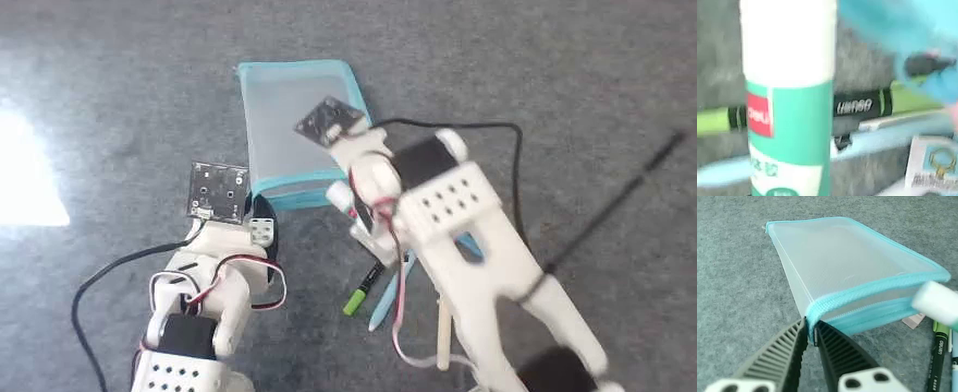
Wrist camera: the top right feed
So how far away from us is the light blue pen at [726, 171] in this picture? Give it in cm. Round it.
Depth: 20 cm.
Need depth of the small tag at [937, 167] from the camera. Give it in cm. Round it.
Maybe 22 cm.
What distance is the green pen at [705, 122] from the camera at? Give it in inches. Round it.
8 in, roughly.
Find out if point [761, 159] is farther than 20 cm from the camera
no
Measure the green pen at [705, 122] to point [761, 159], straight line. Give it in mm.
I get 98 mm.
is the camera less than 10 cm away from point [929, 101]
no
